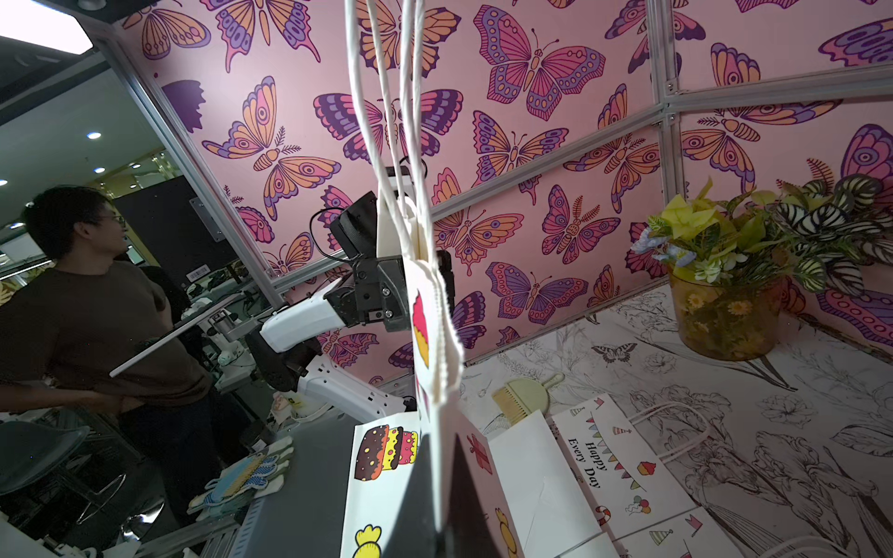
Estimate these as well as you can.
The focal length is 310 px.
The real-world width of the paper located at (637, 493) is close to 12.3 cm.
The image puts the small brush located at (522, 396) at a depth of 70.1 cm.
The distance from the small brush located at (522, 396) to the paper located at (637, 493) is 26.1 cm.
